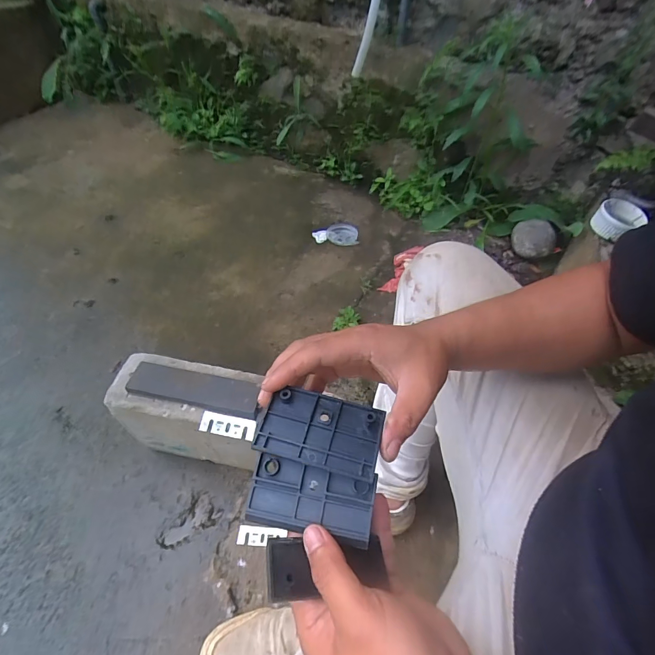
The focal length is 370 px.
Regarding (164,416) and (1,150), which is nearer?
(164,416)

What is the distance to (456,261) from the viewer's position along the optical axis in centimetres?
43.7

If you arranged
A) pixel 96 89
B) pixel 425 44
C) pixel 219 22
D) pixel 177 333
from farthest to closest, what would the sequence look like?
pixel 96 89 → pixel 219 22 → pixel 425 44 → pixel 177 333

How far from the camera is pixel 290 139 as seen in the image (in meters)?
1.27

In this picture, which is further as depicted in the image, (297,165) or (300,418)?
(297,165)

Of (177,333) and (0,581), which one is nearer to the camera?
(0,581)

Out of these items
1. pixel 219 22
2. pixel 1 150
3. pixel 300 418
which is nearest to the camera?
pixel 300 418

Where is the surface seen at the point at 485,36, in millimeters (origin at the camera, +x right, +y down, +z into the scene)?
(372, -683, 870)

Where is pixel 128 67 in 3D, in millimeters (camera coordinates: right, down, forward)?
(-726, -948, 1350)

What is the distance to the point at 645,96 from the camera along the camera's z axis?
81.1cm

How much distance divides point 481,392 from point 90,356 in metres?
0.80

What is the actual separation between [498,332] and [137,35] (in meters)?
1.56

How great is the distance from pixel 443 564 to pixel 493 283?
500mm

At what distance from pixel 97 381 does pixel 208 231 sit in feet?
1.64

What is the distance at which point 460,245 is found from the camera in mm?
458

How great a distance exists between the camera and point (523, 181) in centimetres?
103.8

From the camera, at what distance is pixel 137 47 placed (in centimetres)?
124.6

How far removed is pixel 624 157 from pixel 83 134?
1723 millimetres

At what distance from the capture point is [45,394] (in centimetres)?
76.3

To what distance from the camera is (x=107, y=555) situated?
1.994 feet

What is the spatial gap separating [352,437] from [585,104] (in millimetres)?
1004

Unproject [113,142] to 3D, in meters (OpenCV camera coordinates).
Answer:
(-0.730, -0.634, 1.266)

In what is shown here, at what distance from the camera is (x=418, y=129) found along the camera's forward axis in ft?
3.41
